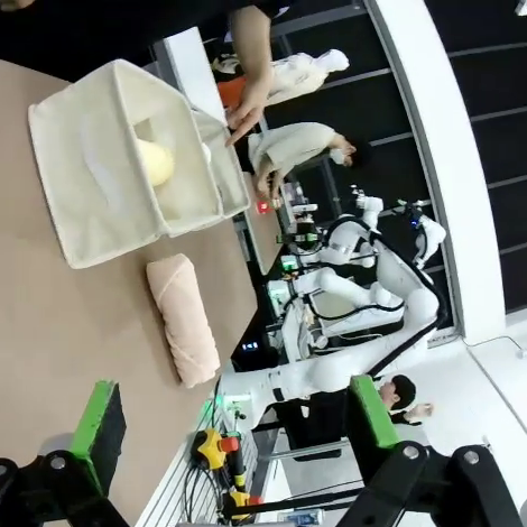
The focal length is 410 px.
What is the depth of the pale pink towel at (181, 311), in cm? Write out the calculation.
Physical size ≈ 20.6 cm
Opposite edges: (166, 258), (202, 382)
Size in the image = √((202 - 166)² + (382 - 258)²) = 129 px
Distance from the camera = focal length × physical size / size in the image = 410 × 20.6 / 129 = 65.5 cm
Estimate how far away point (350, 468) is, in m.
2.706
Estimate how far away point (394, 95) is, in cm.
419.9
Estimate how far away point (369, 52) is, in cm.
413.6
